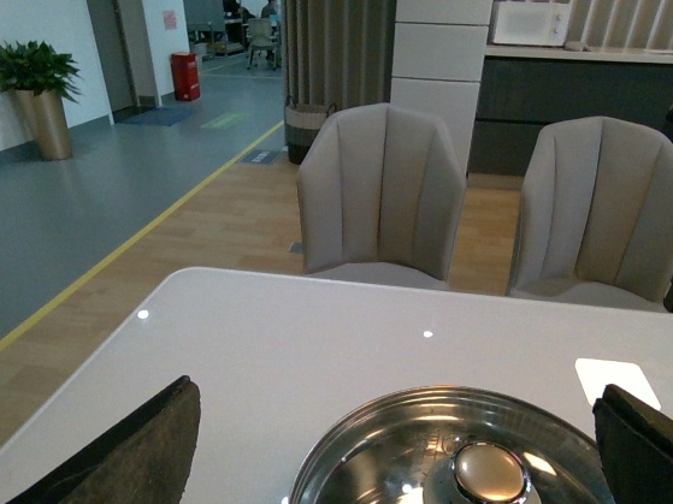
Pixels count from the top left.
**Shift needed to aim at the lid knob at <486, 475>, excluding any forward motion?
A) right: 7 cm; down: 15 cm
B) left: 7 cm; up: 15 cm
C) left: 7 cm; down: 15 cm
D) right: 7 cm; up: 15 cm**
A

**Compute the distance along the gripper's forward axis from the finger tips to the lid knob at <486, 475>.
A) 5 cm
B) 10 cm**
B

